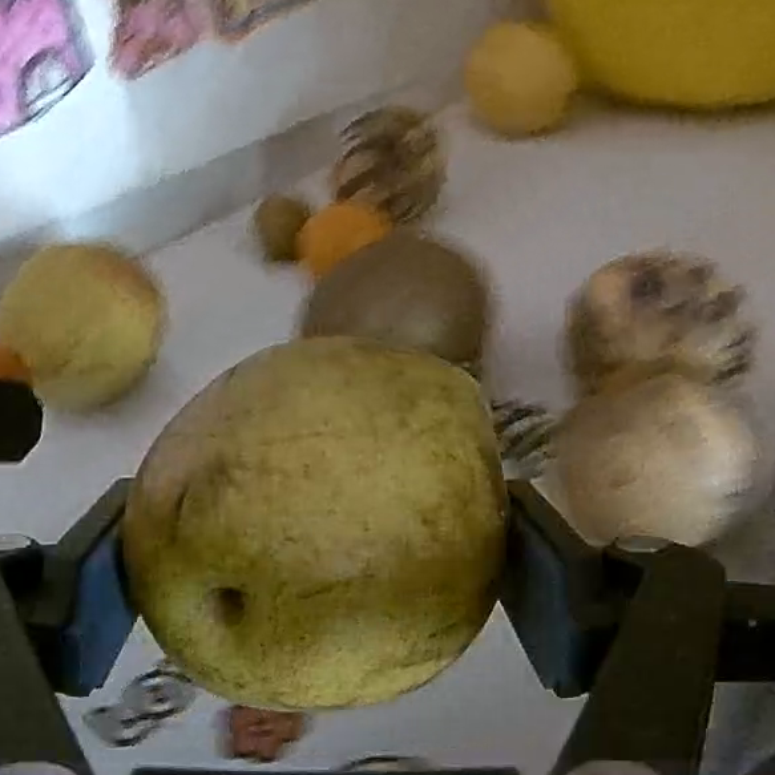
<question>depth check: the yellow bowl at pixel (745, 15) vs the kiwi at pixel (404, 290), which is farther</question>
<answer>The yellow bowl.</answer>
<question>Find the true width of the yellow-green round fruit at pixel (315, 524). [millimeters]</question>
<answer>Around 46 mm.</answer>
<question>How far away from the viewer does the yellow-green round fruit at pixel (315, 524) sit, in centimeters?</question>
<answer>Around 10.6 cm.</answer>
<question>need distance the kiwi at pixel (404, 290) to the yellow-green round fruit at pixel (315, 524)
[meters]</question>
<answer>Around 0.176 m.</answer>
